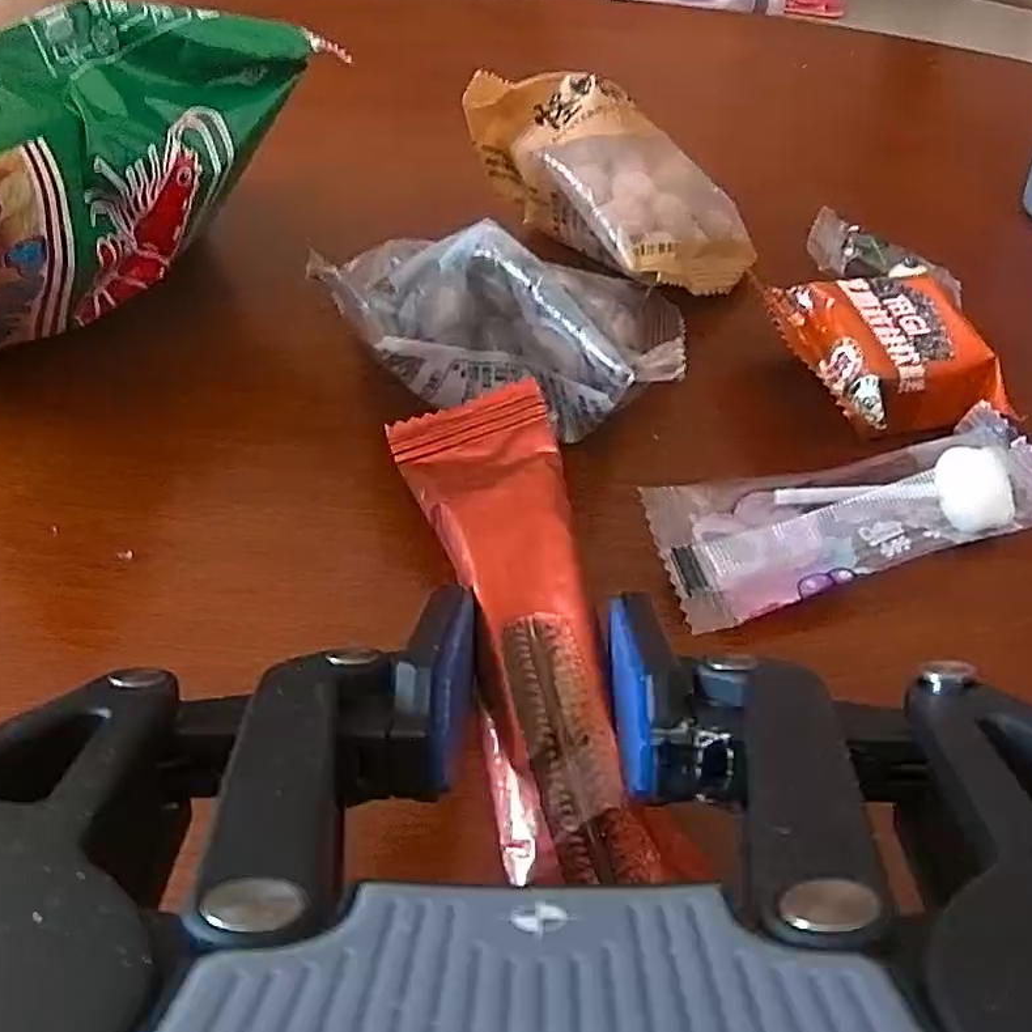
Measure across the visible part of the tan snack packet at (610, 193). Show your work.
Actual size ≈ 8.3 cm
Edge pixels: (490, 73), (710, 293)
Size in pixels = √((710 - 490)² + (293 - 73)²) = 311 px
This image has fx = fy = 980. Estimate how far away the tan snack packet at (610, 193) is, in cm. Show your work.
Distance = focal length × actual size / size in pixels = 980 × 8.3 / 311 = 26.2 cm
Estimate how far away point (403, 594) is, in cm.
18.3
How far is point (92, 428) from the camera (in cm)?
20.7
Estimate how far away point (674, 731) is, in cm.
10.4
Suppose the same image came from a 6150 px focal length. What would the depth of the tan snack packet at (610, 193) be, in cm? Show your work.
Distance = focal length × actual size / size in pixels = 6150 × 8.3 / 311 = 164.1 cm
